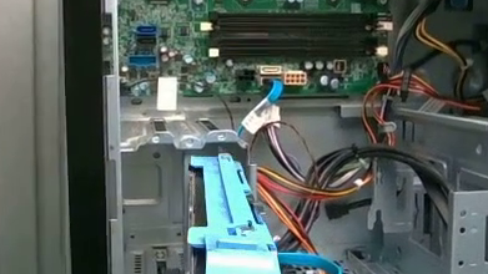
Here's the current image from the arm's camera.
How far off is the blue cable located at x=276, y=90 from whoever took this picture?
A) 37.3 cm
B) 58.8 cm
A) 37.3 cm
